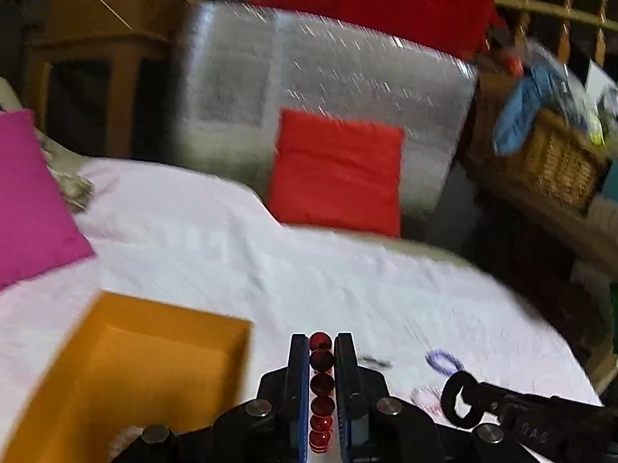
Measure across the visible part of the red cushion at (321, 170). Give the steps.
True span ≈ 39.1 cm
Endpoints: (274, 164), (399, 180)
Apparent span = √((399 - 274)² + (180 - 164)²) = 126 px
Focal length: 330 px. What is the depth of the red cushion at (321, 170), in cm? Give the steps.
Depth = focal length · true span / apparent span = 330 · 39.1 / 126 = 102.4 cm
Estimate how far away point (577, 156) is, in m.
0.633
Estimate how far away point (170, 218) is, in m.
0.634
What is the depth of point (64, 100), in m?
0.740
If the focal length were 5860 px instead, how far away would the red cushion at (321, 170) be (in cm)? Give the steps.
Depth = focal length · true span / apparent span = 5860 · 39.1 / 126 = 1818.5 cm
